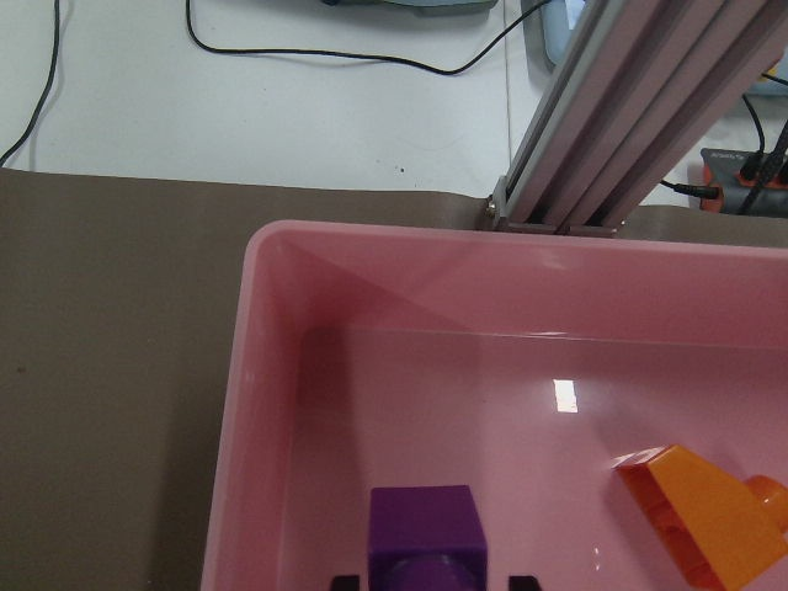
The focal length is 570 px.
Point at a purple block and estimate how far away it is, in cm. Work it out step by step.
Position in the image: (426, 534)
Edge pixels: (369, 538), (484, 538)
Size in pixels = 484 - 369 = 115 px
Actual size ≈ 2.9 cm
Depth = focal length * actual size / size in pixels = 570 * 2.9 / 115 = 14.4 cm
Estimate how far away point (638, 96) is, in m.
0.211
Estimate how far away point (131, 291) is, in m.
0.309
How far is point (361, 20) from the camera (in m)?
0.520
